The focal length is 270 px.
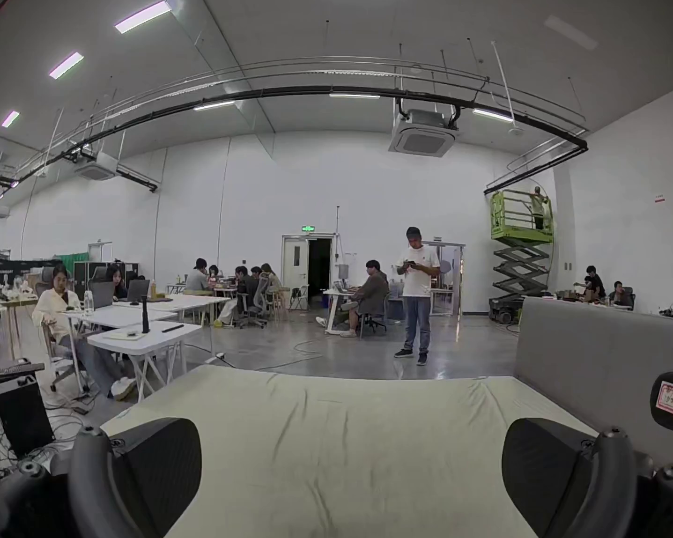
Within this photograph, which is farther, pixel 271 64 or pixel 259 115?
pixel 259 115

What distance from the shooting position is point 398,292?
6969 mm

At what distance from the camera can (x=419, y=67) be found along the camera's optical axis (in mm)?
3872

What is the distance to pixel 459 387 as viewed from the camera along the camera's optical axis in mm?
1270

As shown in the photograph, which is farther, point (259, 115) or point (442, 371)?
point (259, 115)

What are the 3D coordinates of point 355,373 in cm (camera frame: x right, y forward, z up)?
(20.8, 281.3, -116.2)

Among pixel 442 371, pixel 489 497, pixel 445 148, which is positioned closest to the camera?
pixel 489 497

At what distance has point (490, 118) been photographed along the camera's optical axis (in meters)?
5.477

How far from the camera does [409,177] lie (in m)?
7.296

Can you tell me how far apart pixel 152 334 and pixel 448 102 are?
435.5 centimetres

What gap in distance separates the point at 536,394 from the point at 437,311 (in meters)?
6.493

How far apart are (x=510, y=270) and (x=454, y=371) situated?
184.60 inches

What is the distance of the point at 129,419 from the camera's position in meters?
0.750

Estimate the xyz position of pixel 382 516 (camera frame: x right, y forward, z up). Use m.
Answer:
(0.109, 0.462, -0.613)

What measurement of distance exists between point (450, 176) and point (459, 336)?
4947 millimetres

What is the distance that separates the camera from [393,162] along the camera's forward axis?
24.032 ft

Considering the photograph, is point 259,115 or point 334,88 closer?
point 334,88

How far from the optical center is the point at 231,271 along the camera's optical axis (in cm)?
741.3

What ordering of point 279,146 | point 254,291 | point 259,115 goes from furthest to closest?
point 279,146
point 259,115
point 254,291

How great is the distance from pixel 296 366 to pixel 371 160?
6330 millimetres

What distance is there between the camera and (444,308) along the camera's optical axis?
724.7 cm

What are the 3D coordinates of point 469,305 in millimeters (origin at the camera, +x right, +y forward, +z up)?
(3895, 7109, -1013)

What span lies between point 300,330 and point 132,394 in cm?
333.1
